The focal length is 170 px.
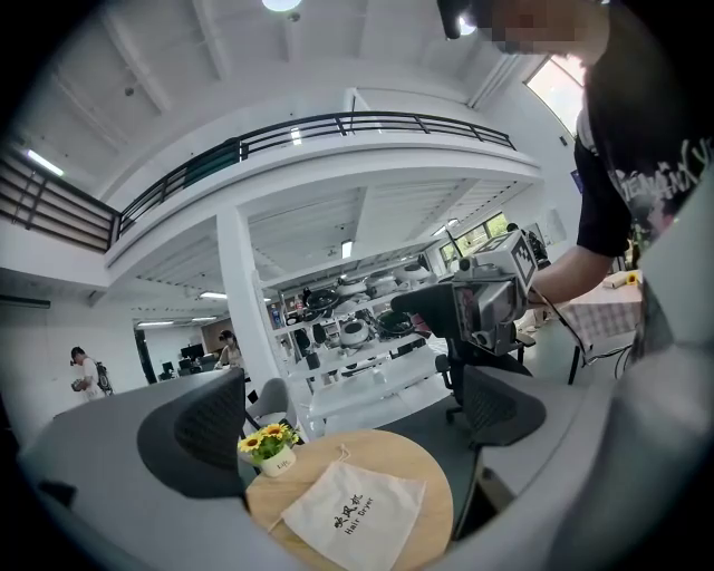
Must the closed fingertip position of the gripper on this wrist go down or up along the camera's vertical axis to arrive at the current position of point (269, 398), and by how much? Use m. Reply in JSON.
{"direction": "down", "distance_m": 0.815}

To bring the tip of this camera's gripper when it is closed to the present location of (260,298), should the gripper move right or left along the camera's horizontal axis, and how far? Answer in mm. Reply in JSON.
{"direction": "left", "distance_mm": 857}

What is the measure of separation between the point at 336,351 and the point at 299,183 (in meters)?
1.65

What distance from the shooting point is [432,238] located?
5.270 feet

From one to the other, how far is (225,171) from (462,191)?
3358 millimetres

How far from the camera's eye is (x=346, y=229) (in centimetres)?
305.0

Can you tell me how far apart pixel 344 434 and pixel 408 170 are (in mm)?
2186

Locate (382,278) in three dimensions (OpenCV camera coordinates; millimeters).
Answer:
(213, -90, 1608)

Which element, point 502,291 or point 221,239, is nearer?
point 502,291

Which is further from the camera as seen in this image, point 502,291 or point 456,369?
point 456,369

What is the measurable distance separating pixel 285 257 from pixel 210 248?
146.1 cm

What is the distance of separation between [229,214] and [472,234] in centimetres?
583.3

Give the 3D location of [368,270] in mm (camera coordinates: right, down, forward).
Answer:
(110, -215, 2096)

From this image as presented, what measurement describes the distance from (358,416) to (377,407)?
0.25 meters

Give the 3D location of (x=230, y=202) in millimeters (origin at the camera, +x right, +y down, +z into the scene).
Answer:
(-1215, -802, 1255)

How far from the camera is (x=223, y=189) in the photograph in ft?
4.11

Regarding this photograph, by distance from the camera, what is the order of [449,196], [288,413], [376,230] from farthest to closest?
[376,230]
[449,196]
[288,413]

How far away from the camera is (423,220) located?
145.14 inches

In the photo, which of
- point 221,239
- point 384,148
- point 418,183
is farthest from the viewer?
point 418,183

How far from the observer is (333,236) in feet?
10.48

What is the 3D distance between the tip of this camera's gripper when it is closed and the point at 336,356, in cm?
152.7

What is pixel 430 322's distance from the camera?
245mm

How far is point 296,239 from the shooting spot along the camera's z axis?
2.80 m

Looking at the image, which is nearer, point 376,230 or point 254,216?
point 254,216

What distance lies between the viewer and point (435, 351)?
1.79 m

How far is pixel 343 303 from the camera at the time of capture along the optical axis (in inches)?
54.93

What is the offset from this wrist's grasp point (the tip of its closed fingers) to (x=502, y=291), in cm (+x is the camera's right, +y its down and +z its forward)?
(13.8, -4.9, 3.3)
